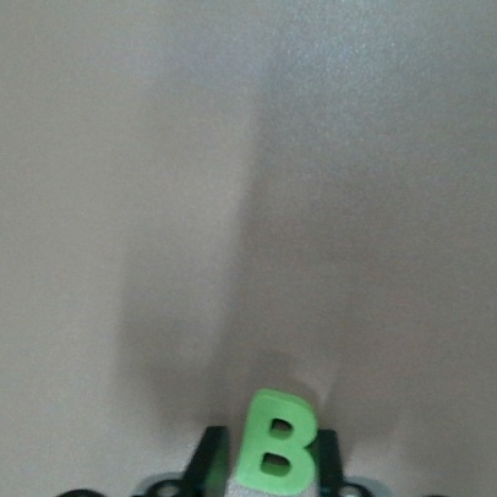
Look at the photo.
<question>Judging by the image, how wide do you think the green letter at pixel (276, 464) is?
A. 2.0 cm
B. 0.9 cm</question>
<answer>A</answer>
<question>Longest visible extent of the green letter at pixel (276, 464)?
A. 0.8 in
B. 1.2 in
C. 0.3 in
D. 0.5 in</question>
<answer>B</answer>
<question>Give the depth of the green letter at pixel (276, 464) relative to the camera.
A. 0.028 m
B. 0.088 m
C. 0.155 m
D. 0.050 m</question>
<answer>C</answer>
